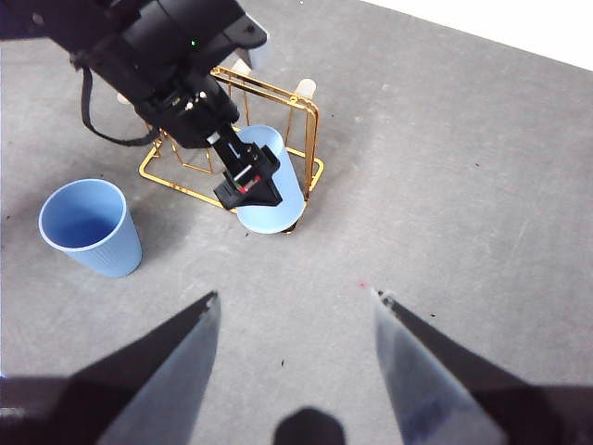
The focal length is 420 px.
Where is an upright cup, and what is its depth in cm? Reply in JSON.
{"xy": [88, 225], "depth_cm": 48.0}
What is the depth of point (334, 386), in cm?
45.3
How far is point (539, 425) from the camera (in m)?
0.06
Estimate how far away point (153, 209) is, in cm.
54.0
